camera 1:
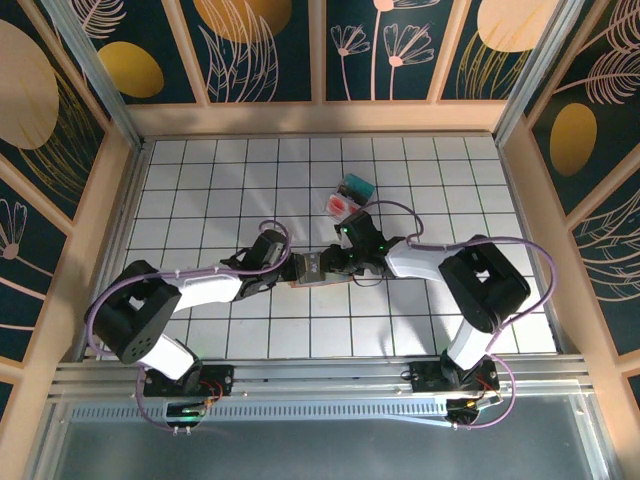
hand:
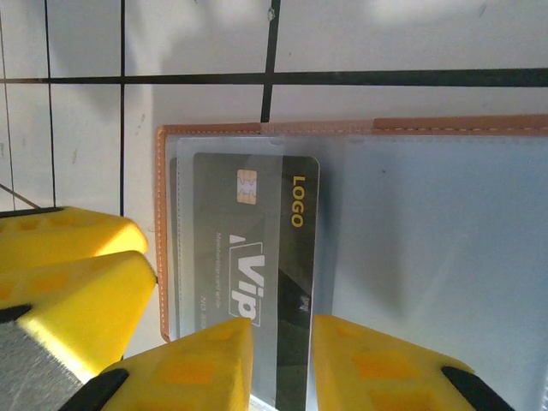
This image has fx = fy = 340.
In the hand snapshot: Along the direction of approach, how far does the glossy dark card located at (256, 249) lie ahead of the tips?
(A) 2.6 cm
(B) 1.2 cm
A
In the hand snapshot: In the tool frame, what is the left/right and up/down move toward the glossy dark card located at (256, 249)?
Left: 0.8 cm and up: 1.1 cm.
